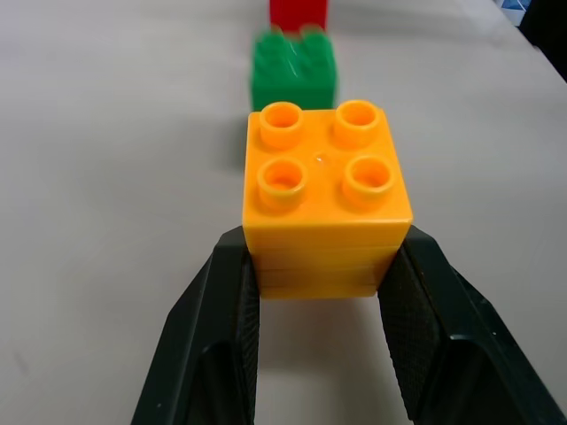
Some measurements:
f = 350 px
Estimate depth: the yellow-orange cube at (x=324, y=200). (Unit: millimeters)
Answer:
72 millimeters
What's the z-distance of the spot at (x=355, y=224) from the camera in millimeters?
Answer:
70 millimeters
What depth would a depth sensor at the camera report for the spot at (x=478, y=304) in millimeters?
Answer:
63 millimeters
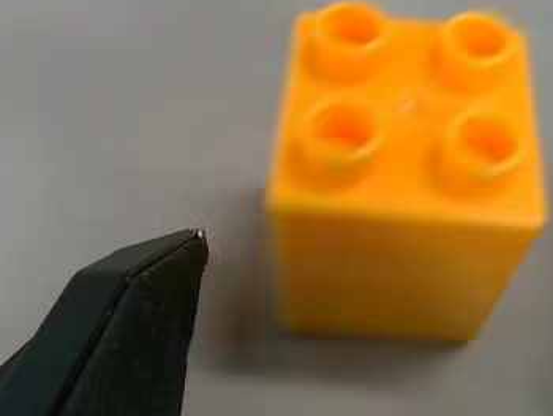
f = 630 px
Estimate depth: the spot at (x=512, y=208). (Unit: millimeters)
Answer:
69 millimeters
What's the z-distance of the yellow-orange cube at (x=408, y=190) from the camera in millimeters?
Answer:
71 millimeters
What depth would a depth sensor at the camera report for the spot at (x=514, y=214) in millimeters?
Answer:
68 millimeters
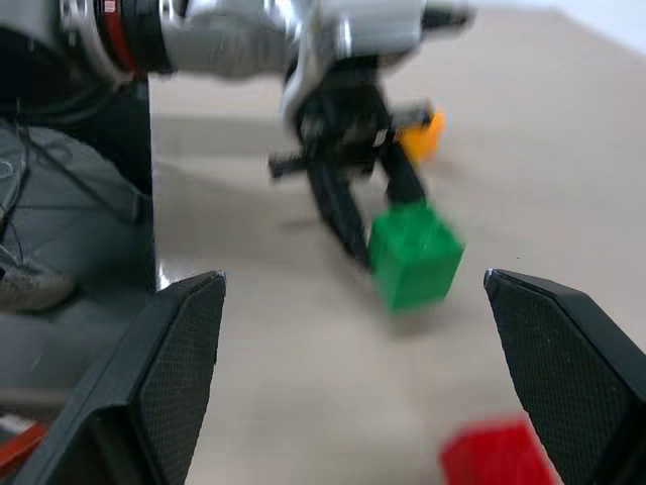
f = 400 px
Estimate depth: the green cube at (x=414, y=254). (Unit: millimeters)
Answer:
193 millimeters
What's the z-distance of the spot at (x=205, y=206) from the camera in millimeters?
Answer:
297 millimeters
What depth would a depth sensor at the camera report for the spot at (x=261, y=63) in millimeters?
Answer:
257 millimeters
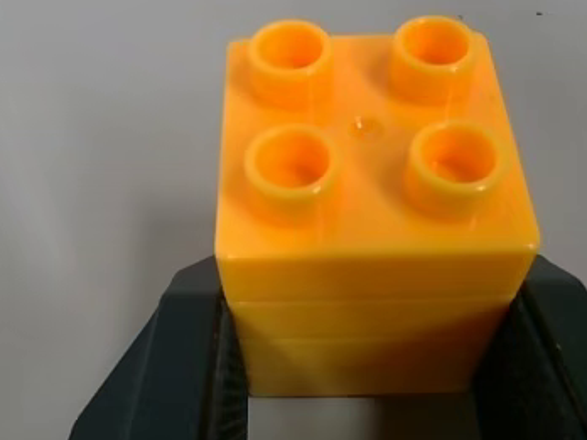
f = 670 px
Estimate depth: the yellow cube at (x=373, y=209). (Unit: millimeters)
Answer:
71 millimeters
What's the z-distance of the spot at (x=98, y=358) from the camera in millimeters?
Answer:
92 millimeters
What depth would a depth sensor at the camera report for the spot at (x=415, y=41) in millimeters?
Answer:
83 millimeters
